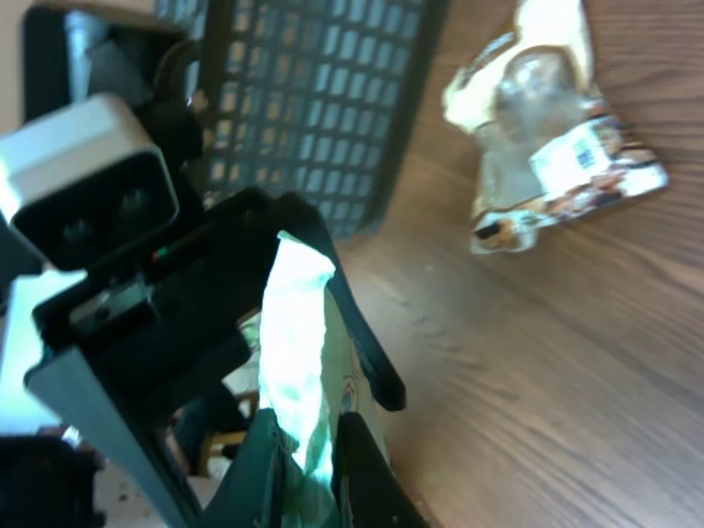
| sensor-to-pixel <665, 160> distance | 33.6 cm |
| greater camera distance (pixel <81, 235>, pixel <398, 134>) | pixel <398, 134> |
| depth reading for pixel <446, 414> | 50.9 cm |
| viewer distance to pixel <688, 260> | 32.1 cm |
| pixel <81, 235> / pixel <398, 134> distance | 47.2 cm |
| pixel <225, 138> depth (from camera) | 45.1 cm |
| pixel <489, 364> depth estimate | 46.3 cm |
